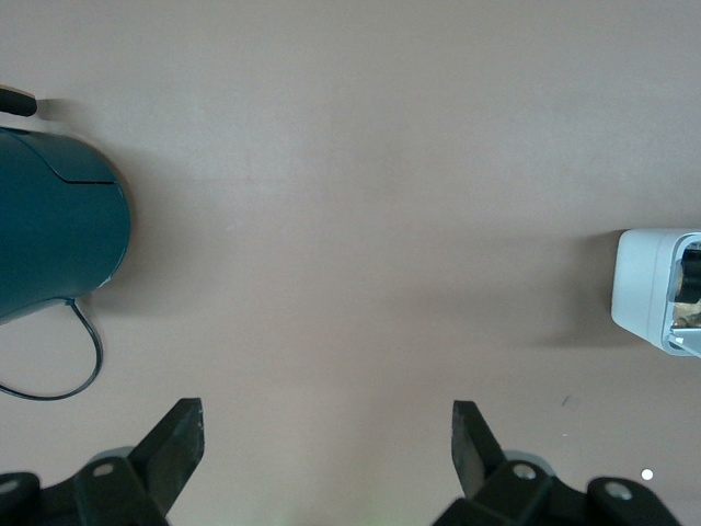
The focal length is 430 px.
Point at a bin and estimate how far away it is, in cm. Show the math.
Position in the image: (653, 290)
Endpoints: (655, 228), (655, 345)
Apparent size = 345 - 228 = 117 px
Actual size ≈ 14.8 cm
Distance = focal length × actual size / apparent size = 430 × 14.8 / 117 = 54.4 cm
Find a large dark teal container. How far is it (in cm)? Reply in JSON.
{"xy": [55, 224], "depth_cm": 45.0}
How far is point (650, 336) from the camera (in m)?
0.530
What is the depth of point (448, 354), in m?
0.635
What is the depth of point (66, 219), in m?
0.467
